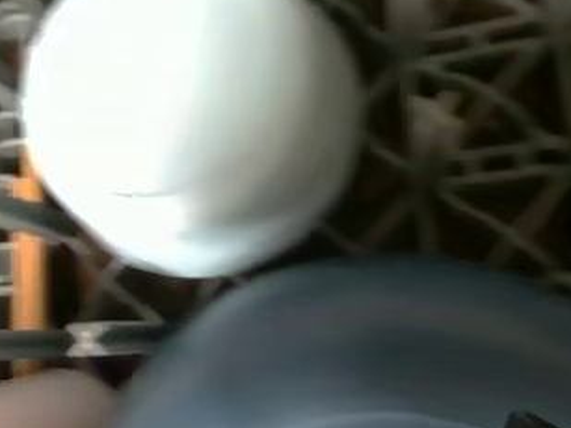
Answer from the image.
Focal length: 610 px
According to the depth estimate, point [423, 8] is 216 millimeters from the camera.
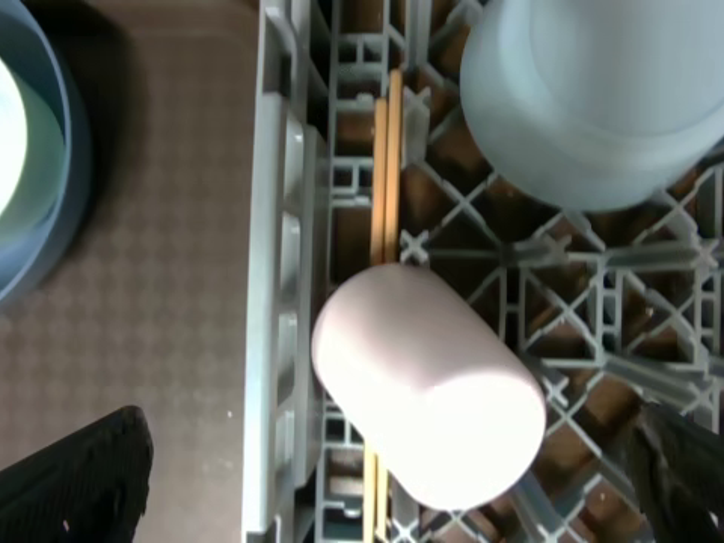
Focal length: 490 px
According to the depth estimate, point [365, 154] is 271 millimeters from the camera.
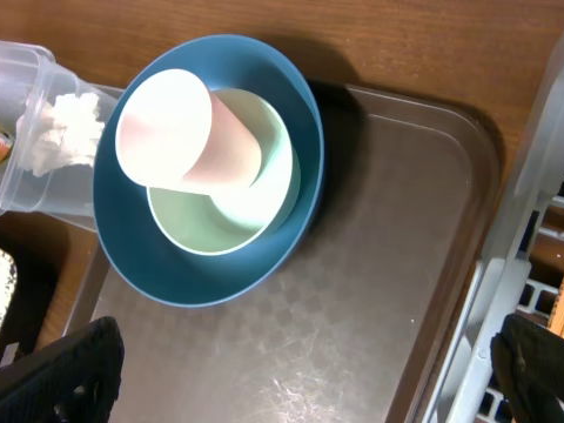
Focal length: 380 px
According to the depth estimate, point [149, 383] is 329 millimeters from the camera.
